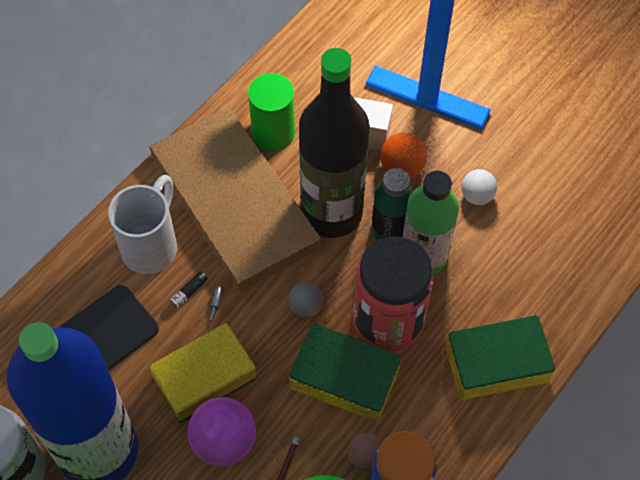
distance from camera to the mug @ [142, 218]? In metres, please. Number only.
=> 1.35
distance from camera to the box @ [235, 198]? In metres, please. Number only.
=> 1.36
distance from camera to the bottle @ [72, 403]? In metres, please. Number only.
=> 1.01
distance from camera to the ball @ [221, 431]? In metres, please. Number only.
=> 1.18
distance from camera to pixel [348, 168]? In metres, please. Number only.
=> 1.23
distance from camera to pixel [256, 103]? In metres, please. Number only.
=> 1.35
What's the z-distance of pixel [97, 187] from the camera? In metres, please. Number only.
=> 2.18
